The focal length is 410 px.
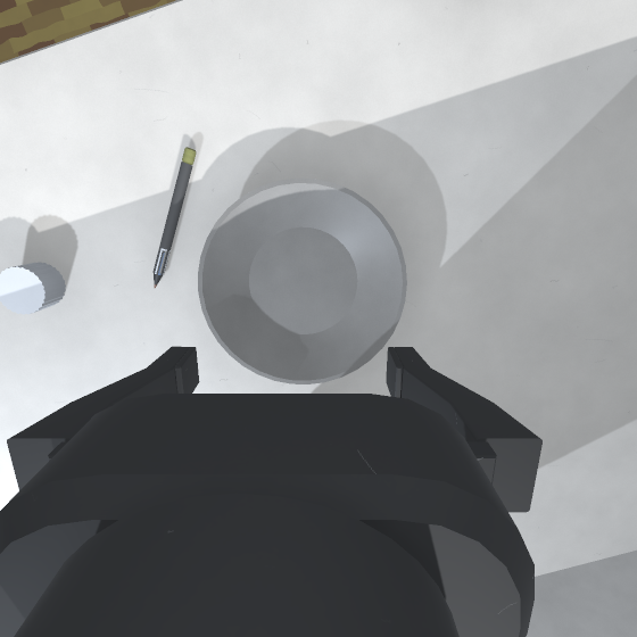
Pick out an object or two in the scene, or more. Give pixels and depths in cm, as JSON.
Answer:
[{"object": "cap", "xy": [31, 288], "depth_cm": 27.4}, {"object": "plate", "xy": [302, 281], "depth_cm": 29.7}, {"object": "pen", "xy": [173, 214], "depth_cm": 28.0}]

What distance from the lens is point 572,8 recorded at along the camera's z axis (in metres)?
0.260

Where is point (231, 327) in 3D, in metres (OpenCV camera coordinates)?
(-0.061, 0.006, 0.290)

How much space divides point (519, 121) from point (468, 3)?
3.09 inches

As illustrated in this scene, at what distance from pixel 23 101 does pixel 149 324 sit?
0.164 metres

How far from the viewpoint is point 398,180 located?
28.4cm

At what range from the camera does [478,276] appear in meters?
0.303

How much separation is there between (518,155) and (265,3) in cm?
19.0

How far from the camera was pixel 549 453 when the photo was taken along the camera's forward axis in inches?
13.49

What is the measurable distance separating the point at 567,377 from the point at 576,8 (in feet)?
0.828

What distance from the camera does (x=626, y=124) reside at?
0.279 metres

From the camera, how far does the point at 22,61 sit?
26.1cm

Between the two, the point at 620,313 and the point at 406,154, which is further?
the point at 620,313

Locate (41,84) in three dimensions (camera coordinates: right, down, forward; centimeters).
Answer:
(-17.7, -15.0, 26.5)

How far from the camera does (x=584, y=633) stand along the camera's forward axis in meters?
0.488

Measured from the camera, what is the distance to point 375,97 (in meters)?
0.271

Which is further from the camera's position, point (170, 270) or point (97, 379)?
point (97, 379)
